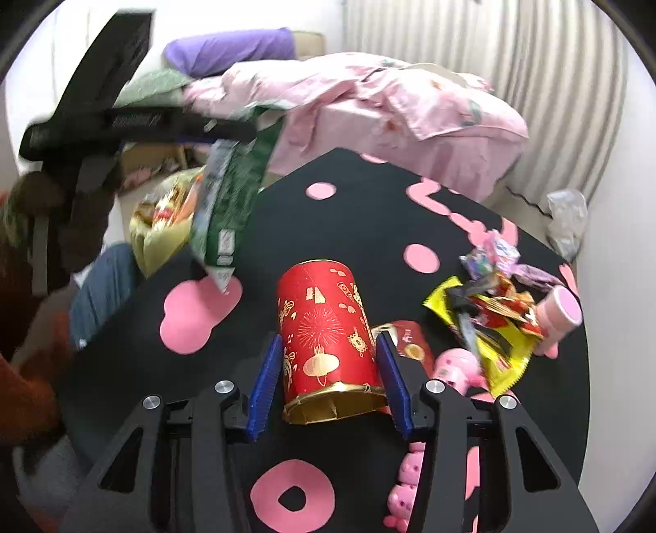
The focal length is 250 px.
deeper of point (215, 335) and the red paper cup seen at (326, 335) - Point (215, 335).
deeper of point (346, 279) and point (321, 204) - Point (321, 204).
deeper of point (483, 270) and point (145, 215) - Point (145, 215).
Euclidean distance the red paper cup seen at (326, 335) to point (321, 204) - 24 cm.
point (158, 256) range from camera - 29 cm.
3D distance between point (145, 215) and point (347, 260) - 35 cm.
